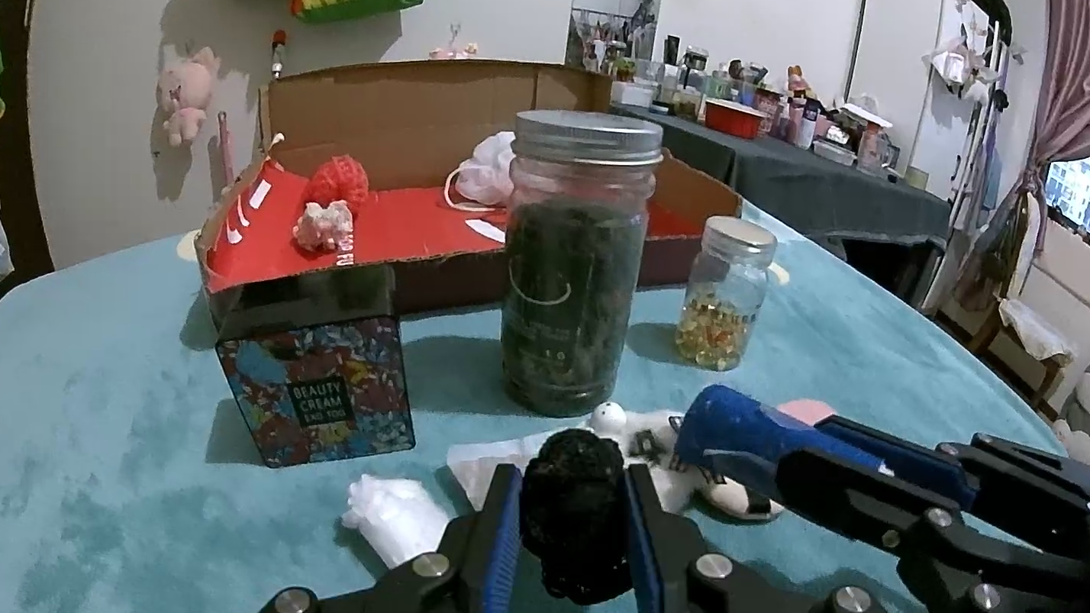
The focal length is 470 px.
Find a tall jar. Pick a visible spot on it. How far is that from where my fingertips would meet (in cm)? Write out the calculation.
Where the fingertips would meet: at (569, 481), depth ≈ 13.1 cm
Tall jar: at (579, 266), depth ≈ 16.9 cm
Forward = object depth - fingertip depth = 16.9 - 13.1 = 3.8 cm
Right of the fingertips ≈ 0.4 cm
Down from the fingertips ≈ -6.9 cm
Straight-line distance = √(forward² + right² + down²) = √(3.8² + 0.4² + (-6.9)²) = 7.9 cm
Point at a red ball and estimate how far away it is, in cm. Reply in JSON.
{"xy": [339, 183], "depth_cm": 33.5}
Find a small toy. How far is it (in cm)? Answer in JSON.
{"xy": [324, 225], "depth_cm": 28.8}
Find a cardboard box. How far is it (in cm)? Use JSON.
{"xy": [417, 120], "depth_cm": 41.0}
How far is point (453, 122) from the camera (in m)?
0.427
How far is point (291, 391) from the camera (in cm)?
14.6
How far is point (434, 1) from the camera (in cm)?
93.1
